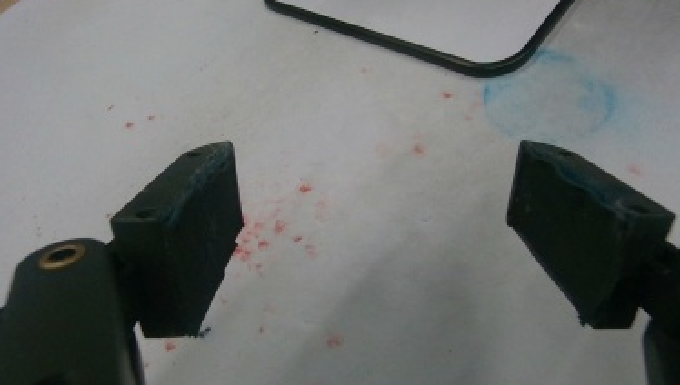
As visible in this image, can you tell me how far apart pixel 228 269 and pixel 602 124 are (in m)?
0.141

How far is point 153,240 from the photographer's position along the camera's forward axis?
73 mm

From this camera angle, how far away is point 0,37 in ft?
0.975

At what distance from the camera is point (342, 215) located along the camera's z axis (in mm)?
140

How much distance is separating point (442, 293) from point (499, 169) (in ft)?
0.158

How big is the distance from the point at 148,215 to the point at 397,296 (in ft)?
0.246

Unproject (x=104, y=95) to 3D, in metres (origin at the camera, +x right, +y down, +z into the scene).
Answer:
(-0.130, -0.054, 0.222)

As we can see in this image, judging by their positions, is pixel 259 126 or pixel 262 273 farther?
pixel 259 126

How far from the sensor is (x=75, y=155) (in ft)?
0.652

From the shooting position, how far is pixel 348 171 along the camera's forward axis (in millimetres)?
150

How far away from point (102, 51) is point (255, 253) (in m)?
0.193

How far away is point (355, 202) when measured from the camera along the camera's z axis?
142 millimetres

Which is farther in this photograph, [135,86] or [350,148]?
[135,86]

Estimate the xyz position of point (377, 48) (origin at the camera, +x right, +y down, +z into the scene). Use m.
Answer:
(0.018, -0.068, 0.184)

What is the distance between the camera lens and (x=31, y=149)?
0.691 feet

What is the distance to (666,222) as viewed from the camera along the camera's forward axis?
68 millimetres

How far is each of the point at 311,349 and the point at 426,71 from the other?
120mm

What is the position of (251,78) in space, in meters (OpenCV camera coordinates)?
(-0.043, -0.056, 0.195)

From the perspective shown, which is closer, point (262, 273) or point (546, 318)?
point (546, 318)

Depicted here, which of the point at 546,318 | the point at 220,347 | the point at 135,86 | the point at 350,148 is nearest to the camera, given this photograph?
the point at 546,318

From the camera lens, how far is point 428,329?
11.2cm

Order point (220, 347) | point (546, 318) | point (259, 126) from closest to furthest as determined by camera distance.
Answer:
1. point (546, 318)
2. point (220, 347)
3. point (259, 126)

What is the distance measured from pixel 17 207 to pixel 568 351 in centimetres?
23.1
